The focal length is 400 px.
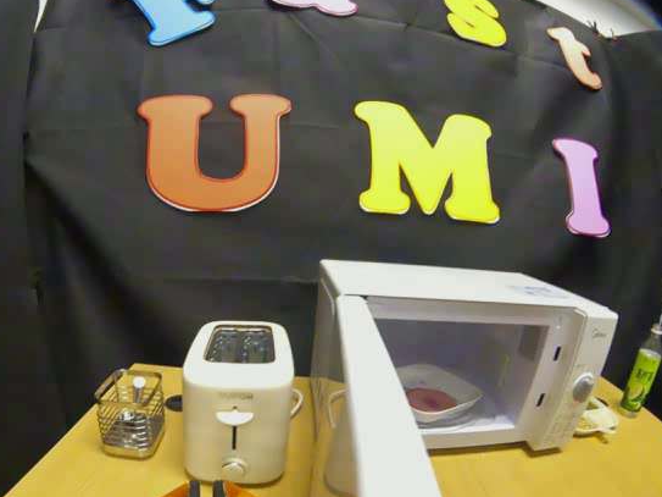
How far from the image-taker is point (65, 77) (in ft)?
2.091

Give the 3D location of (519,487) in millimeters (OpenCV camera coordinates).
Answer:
(272, 310, 368)

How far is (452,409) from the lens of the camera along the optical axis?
0.477 metres

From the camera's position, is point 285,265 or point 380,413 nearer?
point 380,413

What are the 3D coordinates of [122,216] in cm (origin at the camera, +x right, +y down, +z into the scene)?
(-38.9, -8.2, 66.7)

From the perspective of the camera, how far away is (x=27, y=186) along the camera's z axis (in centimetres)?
60.2

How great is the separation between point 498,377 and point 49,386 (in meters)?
0.852

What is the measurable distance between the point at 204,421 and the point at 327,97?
72.8cm

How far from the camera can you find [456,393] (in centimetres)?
53.3

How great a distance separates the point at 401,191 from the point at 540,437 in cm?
57.8

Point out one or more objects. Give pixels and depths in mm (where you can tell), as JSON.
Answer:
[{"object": "cream two-slot toaster", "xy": [237, 401], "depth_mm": 329}, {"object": "small clear square holder", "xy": [132, 413]}]

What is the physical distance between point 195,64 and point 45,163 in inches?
15.41

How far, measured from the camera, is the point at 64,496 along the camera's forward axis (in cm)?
25.5

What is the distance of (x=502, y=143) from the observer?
0.859 meters

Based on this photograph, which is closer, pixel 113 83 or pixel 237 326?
pixel 237 326

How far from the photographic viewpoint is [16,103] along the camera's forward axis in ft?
1.817

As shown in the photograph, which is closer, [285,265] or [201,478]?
[201,478]

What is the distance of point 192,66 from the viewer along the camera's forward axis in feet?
2.349
